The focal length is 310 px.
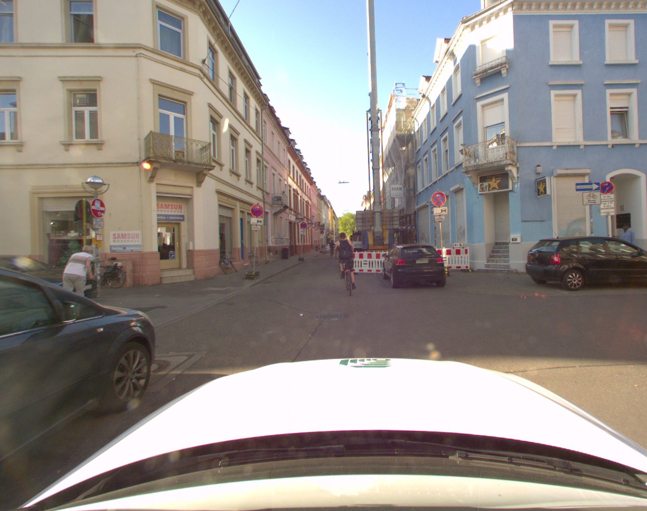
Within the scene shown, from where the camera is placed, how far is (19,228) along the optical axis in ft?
43.6

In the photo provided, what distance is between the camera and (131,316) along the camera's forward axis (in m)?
3.52

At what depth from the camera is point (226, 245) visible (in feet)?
60.2

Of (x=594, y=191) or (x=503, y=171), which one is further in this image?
(x=503, y=171)

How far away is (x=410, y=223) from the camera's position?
92.3 feet

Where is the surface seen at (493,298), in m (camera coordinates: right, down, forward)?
(4.13, 1.05, 7.23)

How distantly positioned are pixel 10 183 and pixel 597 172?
22.9 metres

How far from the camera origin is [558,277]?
25.5 ft

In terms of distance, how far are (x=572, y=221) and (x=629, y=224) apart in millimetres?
1785

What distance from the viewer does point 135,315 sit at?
3.56 m

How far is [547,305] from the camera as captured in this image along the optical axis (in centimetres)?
607

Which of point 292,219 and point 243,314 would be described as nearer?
point 243,314

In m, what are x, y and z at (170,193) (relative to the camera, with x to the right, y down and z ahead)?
(-6.15, -2.53, 13.56)

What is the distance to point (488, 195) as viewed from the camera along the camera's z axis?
13152 mm

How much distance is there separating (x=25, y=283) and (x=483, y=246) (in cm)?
1383

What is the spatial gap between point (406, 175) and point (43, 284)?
2879cm

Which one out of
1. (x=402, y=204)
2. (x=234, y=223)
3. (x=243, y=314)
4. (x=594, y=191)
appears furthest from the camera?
(x=402, y=204)

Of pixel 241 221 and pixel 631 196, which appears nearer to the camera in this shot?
pixel 631 196

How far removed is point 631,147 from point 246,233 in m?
19.6

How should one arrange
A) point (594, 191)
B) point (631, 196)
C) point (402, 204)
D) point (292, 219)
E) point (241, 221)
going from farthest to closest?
point (292, 219)
point (402, 204)
point (241, 221)
point (631, 196)
point (594, 191)

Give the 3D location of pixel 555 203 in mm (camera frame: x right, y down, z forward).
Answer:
(9393, -2044, 11531)

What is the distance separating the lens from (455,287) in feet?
31.8

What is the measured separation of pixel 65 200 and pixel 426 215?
19.3 meters
